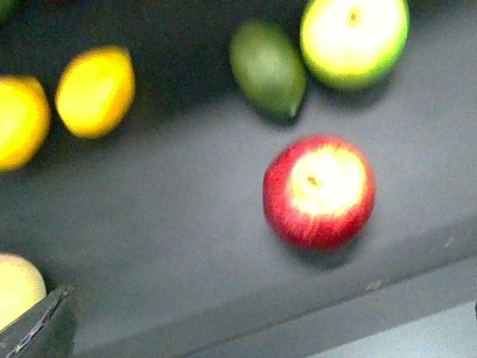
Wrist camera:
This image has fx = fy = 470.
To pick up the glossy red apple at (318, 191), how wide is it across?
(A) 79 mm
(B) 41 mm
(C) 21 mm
A
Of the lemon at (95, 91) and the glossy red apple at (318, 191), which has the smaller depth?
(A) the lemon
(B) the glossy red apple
B
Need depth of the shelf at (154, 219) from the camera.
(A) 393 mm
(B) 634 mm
A
